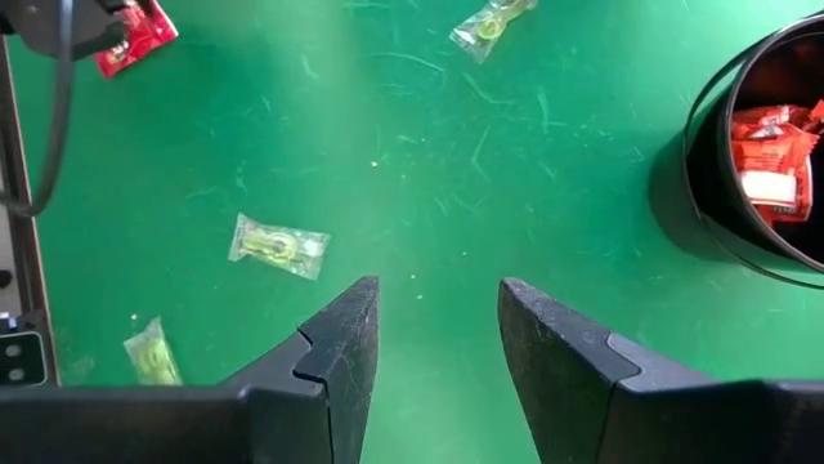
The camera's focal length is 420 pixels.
Question: What move do the gripper fingers need, in their own frame, to reach the black bucket at 779,77 in inches? Round it. Just the number. Positive means right and down and forward.
Answer: [9, -2, 8]

Question: Alignment to the red packet at 149,30, two components please: lateral and vertical. Use inches. Round it. Just the number. Count right and down as positive.
Answer: [-9, -4]

Question: How far must you still advance to be level with the red packet at 149,30 in inches? Round it. Just the number.
Answer: 12

